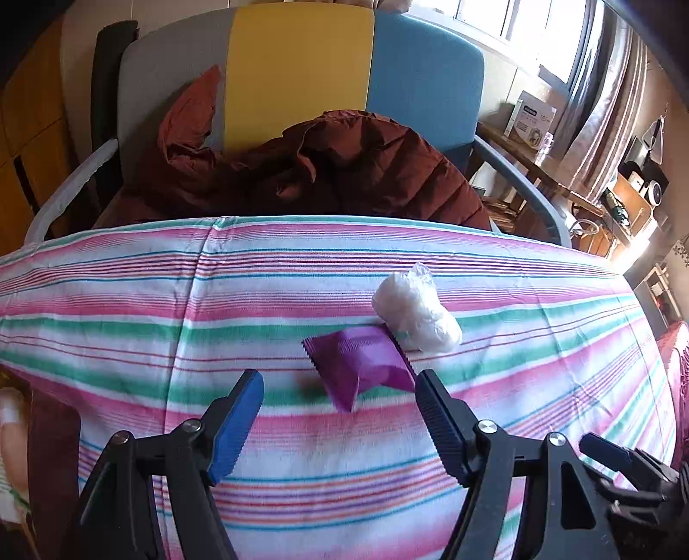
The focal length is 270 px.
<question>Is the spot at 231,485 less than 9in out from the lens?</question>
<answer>yes</answer>
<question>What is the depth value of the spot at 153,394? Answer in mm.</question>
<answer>Maybe 138mm.</answer>
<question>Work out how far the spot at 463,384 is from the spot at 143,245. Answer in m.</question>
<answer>Just about 0.316m.</answer>
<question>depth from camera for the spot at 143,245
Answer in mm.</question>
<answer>210mm or so.</answer>
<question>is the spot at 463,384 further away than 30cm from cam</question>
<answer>no</answer>
